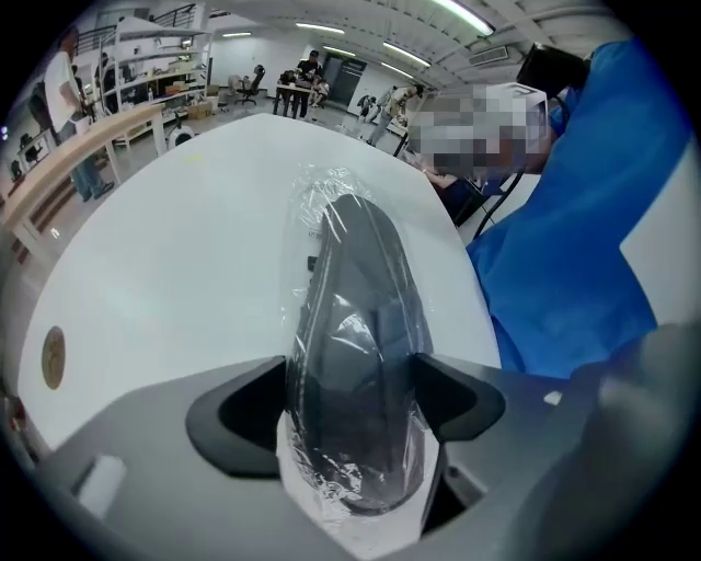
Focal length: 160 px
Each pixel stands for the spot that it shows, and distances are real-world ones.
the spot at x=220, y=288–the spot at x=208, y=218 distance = 0.100 m
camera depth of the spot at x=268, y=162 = 0.253 m
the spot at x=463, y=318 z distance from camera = 0.223 m
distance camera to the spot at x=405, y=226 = 0.288 m
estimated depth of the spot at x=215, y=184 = 0.185 m
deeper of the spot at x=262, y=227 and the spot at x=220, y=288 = The spot at x=262, y=227
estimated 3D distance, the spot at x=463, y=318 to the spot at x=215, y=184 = 0.428 m
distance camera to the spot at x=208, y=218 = 0.157 m
